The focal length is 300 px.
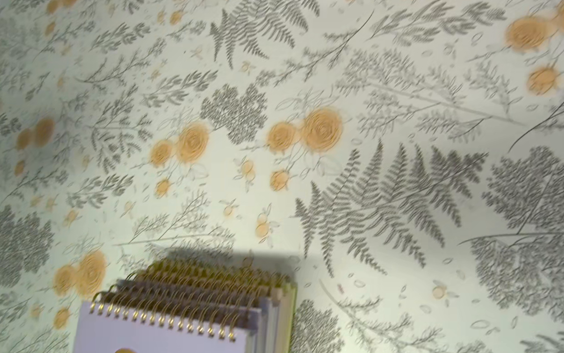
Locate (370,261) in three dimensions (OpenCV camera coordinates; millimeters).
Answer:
(70, 63, 226)

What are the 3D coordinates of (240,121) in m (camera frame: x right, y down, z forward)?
(-0.038, -0.050, 0.331)

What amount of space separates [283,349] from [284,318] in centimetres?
2.2

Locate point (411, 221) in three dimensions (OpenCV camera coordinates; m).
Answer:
(0.100, 0.032, 0.219)

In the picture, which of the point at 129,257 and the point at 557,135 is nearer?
the point at 557,135

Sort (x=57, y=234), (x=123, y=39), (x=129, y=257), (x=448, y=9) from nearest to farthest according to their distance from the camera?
(x=448, y=9) → (x=129, y=257) → (x=57, y=234) → (x=123, y=39)

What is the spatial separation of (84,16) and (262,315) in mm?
509

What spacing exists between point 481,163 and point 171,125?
321 millimetres

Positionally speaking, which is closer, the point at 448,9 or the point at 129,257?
the point at 448,9

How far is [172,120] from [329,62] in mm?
190

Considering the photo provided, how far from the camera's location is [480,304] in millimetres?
180

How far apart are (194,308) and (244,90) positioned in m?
0.20

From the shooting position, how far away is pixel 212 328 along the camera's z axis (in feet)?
0.69

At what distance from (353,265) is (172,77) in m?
0.30

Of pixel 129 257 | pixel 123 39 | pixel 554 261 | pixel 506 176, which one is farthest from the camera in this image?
pixel 123 39

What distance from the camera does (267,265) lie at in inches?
10.65

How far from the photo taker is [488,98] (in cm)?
21.4

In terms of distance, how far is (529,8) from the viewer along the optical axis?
8.57 inches

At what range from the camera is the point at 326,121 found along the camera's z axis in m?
0.28

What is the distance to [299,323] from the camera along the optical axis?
24.1cm

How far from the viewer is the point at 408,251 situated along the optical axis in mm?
213

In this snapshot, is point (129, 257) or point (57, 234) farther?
point (57, 234)

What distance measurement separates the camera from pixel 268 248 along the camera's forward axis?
275 millimetres
